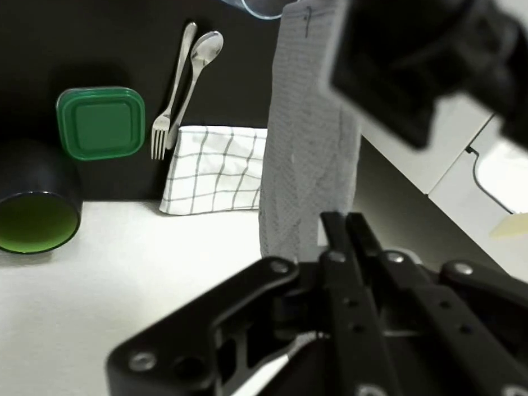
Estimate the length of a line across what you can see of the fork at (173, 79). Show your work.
Real span ≈ 18.4 cm
Opposite edges: (153, 159), (189, 22)
Span in pixels = √((189 - 153)² + (159 - 22)²) = 142 px
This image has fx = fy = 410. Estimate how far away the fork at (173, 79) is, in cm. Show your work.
Distance = focal length · real span / span in pixels = 410 · 18.4 / 142 = 53.1 cm
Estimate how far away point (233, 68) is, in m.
0.523
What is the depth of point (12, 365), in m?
0.384
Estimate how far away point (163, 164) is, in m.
0.572
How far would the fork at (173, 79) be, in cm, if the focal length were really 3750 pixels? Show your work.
Distance = focal length · real span / span in pixels = 3750 · 18.4 / 142 = 485.9 cm
